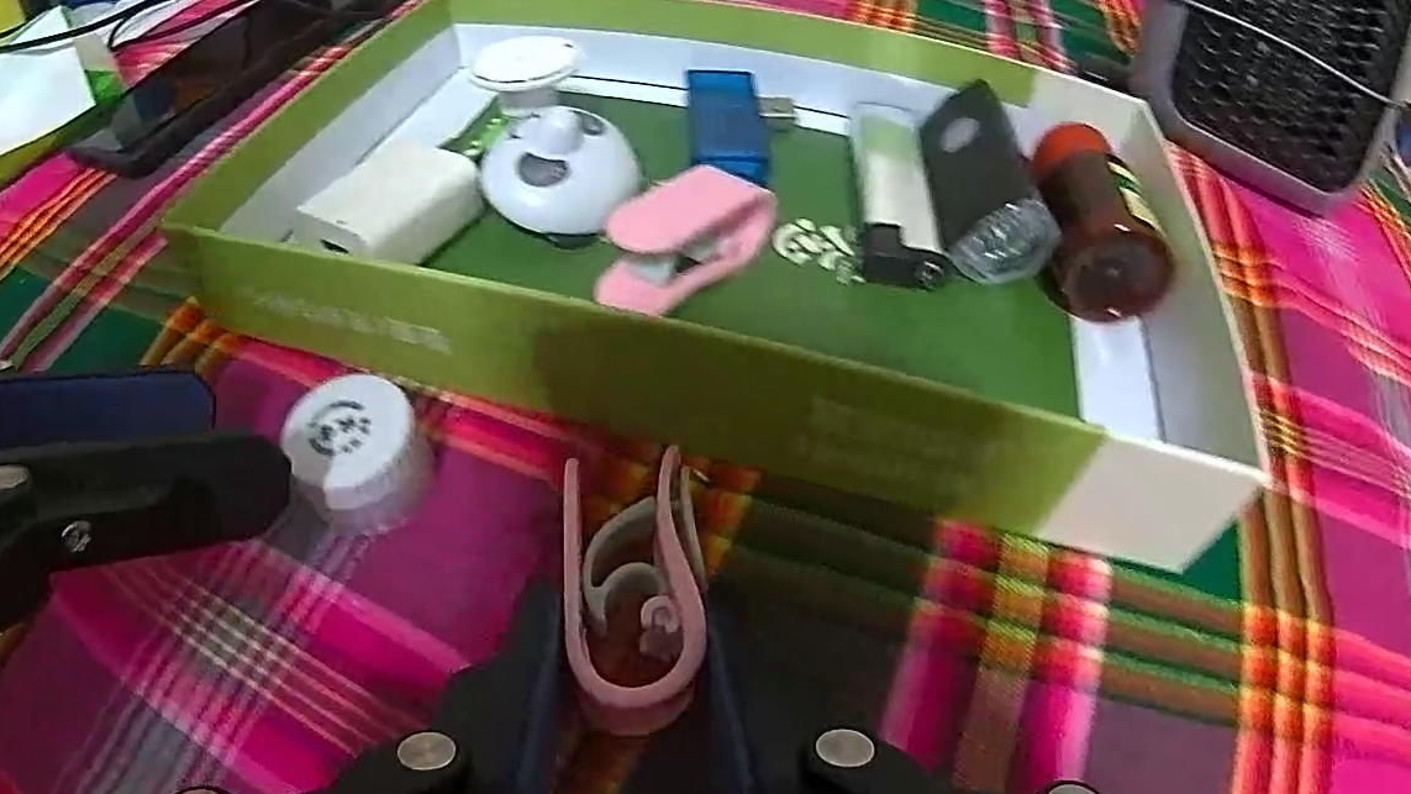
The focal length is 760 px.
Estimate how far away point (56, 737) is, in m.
0.111
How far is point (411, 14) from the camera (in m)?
0.221
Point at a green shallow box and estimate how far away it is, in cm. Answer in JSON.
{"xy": [754, 389], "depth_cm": 12.7}
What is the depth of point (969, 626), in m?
0.124
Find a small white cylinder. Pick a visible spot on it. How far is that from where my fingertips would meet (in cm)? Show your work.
Where the fingertips would meet: pixel (631, 622), depth ≈ 12.9 cm
Small white cylinder: pixel (356, 451), depth ≈ 13.2 cm
Forward = object depth - fingertip depth = 13.2 - 12.9 = 0.3 cm
Right of the fingertips ≈ -5.0 cm
Down from the fingertips ≈ -2.9 cm
Total distance = sqrt(forward^2 + right^2 + down^2) = sqrt(0.3^2 + (-5.0)^2 + (-2.9)^2) = 5.8 cm
